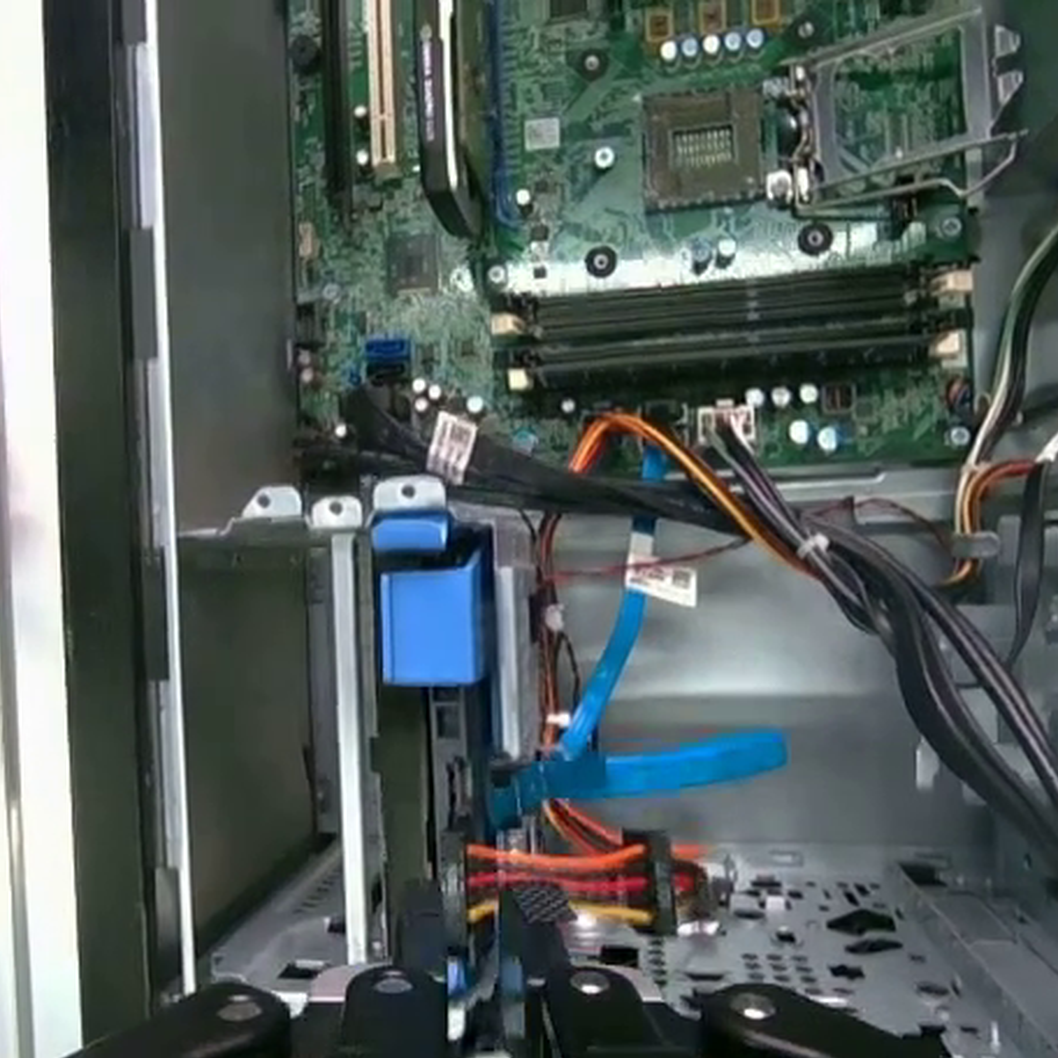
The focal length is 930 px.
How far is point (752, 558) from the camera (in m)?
0.349
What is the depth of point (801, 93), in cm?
32.1
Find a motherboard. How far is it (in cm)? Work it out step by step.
Location: (669, 209)
Endpoints: (295, 234), (977, 234)
Size in the image = 977 − 295 = 682 px
Actual size ≈ 24.7 cm
Depth = focal length × actual size ÷ size in the image = 930 × 24.7 ÷ 682 = 33.7 cm
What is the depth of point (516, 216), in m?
0.346
